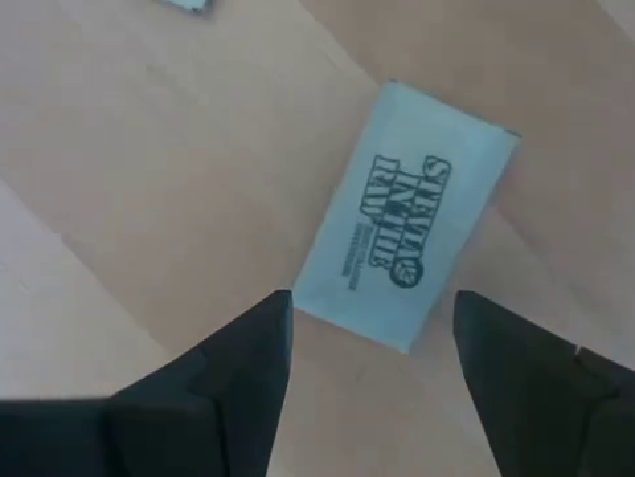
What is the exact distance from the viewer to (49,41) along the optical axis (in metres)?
0.116

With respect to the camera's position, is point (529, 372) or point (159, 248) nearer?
point (529, 372)

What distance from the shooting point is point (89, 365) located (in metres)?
0.129

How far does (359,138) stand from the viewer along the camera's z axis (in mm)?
106

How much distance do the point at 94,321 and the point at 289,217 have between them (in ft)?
0.216

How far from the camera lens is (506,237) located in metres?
0.103

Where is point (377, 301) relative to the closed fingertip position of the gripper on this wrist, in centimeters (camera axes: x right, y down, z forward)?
(0.0, -0.2, 0.1)

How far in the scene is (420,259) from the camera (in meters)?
0.106

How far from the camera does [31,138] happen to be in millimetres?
121

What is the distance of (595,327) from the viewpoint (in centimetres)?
10.3

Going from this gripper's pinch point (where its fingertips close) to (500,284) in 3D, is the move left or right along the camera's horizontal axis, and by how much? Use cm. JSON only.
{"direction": "right", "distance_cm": 3.0}

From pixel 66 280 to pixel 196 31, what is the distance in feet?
0.257

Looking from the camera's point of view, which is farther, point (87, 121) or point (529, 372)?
point (87, 121)

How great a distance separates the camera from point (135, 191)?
11.8 centimetres

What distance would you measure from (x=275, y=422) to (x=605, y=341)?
0.083 meters

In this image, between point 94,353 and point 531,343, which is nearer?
point 531,343

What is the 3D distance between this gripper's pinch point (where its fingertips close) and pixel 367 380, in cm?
2.0

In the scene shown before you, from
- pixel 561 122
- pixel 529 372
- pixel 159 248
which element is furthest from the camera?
pixel 159 248

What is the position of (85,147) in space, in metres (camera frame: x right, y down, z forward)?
(-0.063, -0.025, 0.119)

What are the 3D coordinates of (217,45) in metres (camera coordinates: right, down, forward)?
(-0.025, -0.049, 0.109)

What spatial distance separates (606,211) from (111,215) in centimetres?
12.8

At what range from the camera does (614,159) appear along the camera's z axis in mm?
97

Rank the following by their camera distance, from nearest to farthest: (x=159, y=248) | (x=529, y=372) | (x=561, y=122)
(x=529, y=372) < (x=561, y=122) < (x=159, y=248)

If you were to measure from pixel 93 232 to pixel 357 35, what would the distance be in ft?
0.291

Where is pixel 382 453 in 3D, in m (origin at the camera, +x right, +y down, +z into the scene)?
(0.018, 0.059, 0.116)

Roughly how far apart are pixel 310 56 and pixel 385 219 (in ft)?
0.145

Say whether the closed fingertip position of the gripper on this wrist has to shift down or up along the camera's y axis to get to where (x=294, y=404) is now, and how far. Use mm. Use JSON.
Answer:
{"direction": "down", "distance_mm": 27}
